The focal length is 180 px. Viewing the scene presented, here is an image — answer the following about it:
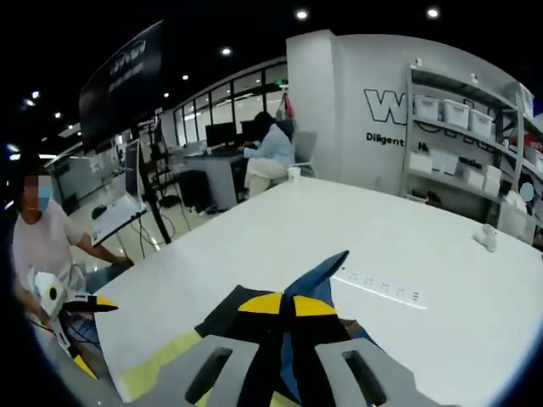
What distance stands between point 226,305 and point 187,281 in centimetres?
14.1

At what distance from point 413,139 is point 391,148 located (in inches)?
13.94

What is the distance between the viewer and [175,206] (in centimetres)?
267.7

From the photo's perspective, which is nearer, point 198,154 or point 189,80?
point 198,154

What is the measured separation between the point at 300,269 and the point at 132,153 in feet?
2.300

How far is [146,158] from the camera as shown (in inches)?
155.84

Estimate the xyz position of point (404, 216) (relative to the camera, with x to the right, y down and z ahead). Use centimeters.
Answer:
(48.8, 1.8, 59.4)

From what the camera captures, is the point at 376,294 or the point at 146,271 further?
the point at 146,271

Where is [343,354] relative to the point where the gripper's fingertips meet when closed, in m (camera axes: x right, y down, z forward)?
(0.012, -0.001, -0.078)

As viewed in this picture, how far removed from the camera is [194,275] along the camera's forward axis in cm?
40.8

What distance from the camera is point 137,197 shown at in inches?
19.09

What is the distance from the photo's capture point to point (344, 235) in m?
0.531

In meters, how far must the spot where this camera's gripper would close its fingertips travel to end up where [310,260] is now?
0.333

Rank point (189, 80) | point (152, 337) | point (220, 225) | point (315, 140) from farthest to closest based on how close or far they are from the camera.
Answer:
point (189, 80)
point (315, 140)
point (220, 225)
point (152, 337)

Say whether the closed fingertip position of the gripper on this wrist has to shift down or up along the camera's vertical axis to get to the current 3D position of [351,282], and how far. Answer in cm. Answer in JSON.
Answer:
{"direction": "down", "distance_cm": 10.7}

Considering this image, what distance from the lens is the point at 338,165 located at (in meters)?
2.396

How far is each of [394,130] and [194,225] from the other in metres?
2.882

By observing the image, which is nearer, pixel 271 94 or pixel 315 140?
pixel 315 140

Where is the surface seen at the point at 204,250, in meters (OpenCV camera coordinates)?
(-0.231, 0.116, 0.500)

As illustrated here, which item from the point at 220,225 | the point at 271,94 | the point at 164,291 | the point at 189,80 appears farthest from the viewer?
the point at 189,80

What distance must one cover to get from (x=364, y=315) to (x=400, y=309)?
3.46 inches

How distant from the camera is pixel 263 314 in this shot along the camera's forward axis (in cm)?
7.9

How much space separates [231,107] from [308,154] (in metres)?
3.139

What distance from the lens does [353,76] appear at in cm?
177.8

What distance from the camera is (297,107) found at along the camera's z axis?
2232 millimetres

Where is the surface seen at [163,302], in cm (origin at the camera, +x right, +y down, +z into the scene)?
(-28.3, 21.7, 32.2)

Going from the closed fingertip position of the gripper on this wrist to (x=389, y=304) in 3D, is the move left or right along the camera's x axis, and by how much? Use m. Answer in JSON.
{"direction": "right", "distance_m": 0.220}
